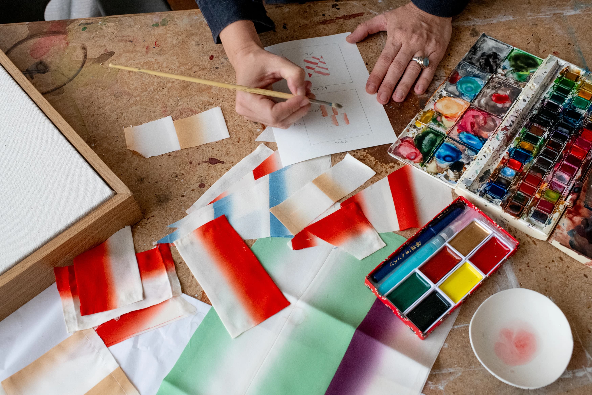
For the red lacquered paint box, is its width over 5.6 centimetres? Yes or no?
Yes.
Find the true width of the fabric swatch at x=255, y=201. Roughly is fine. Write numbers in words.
Eight centimetres.
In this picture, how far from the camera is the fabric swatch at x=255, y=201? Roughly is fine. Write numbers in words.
Fifty-seven centimetres.
